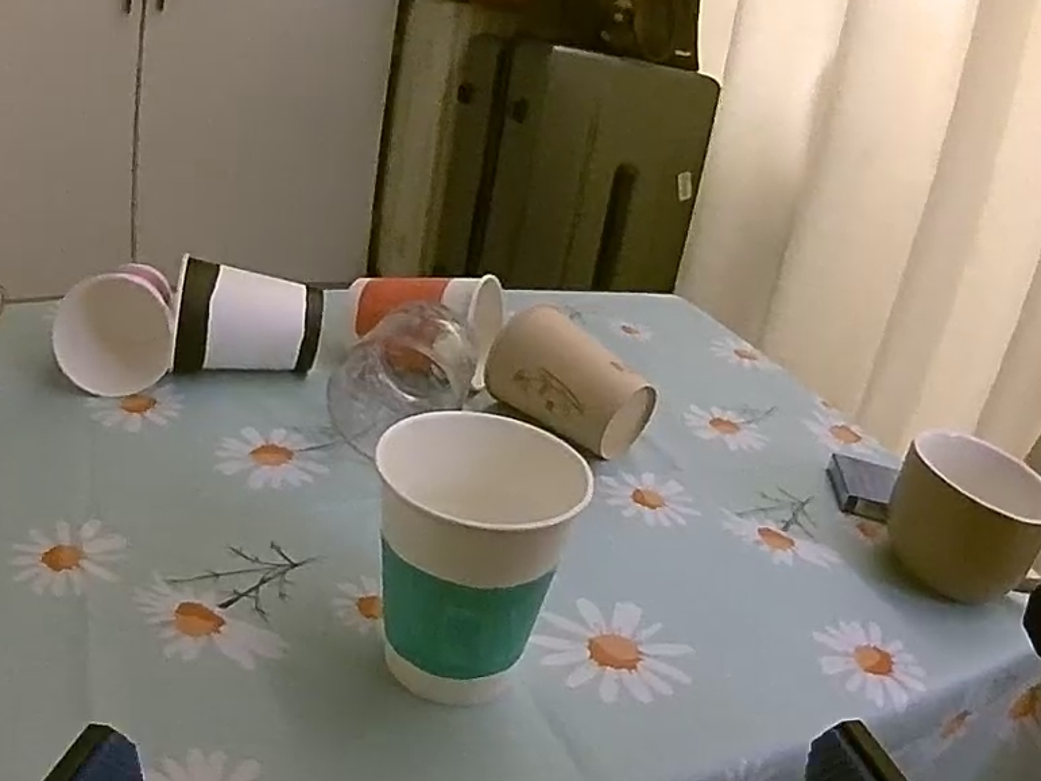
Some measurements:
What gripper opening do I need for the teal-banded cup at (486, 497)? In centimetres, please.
5.9
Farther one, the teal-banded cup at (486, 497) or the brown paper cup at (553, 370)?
brown paper cup
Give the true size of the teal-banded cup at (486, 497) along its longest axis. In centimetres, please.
10.7
